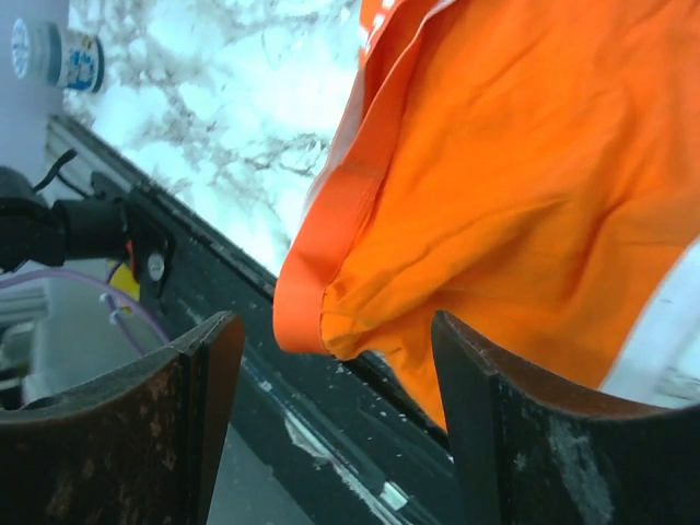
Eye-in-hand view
Query: Can you tell how far the point at (x=423, y=176) is from the camera?
1. 216mm
2. 749mm
3. 403mm
Result: 1
Query: What depth would a depth sensor at the camera report for the point at (x=164, y=264)?
1. 412mm
2. 584mm
Result: 1
Query: Give me the depth of the point at (x=7, y=264).
1. 367mm
2. 211mm
3. 122mm
4. 70mm
Result: 1
Query: Can you tell how far the point at (x=399, y=247) is from the camera?
1. 104mm
2. 211mm
Result: 2
